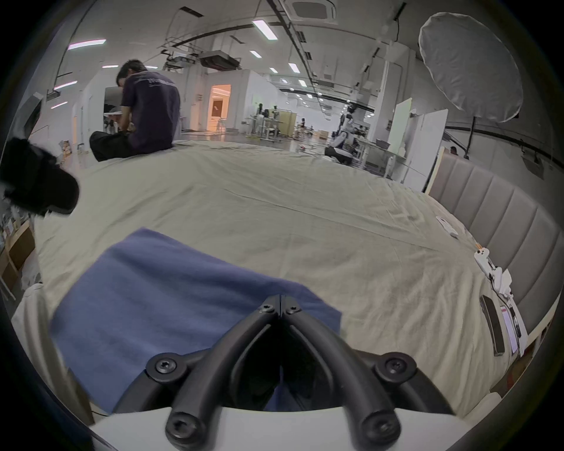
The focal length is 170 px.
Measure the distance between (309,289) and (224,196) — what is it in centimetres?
24.8

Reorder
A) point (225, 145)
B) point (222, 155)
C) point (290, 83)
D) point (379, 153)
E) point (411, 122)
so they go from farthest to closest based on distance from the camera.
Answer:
point (290, 83) > point (379, 153) > point (411, 122) > point (225, 145) > point (222, 155)

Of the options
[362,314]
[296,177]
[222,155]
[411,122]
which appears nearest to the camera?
[362,314]

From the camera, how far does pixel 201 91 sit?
16.984 feet

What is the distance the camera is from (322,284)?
0.186 metres

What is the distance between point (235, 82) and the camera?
16.616 feet

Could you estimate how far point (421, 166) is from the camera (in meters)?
2.153

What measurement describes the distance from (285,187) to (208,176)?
0.686 feet

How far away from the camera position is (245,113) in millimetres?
5759

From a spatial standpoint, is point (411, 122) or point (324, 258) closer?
point (324, 258)

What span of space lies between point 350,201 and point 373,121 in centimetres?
610.1

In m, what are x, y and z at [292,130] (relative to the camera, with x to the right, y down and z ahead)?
(0.408, -3.791, 5.968)

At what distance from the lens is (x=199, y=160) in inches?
21.32

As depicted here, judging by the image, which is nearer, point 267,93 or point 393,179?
point 393,179

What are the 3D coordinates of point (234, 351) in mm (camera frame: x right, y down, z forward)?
(-18, 49, 51)

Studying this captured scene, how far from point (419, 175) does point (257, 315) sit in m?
3.356

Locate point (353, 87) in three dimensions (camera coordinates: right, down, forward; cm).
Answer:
(290.6, -564.4, 487.5)

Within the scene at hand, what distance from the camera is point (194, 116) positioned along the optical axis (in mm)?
5541

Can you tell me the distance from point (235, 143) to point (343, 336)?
1.132 metres

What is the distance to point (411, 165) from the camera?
2561 millimetres

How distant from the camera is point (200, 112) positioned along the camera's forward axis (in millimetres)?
5692

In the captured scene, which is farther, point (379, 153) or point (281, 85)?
point (281, 85)

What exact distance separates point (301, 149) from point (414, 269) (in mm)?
4942
